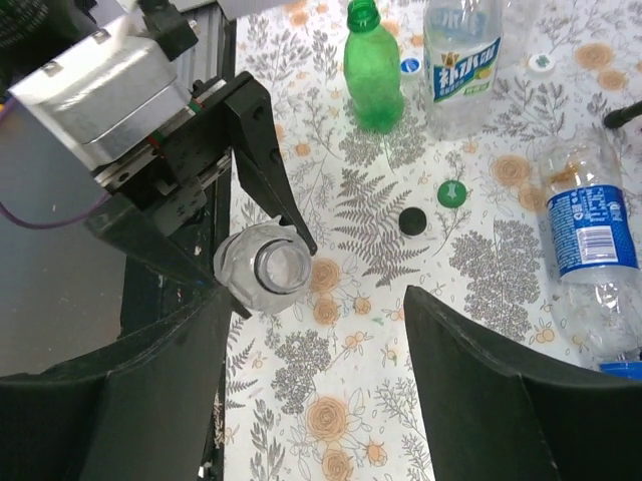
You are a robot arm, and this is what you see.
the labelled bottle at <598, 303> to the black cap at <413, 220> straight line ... 0.19 m
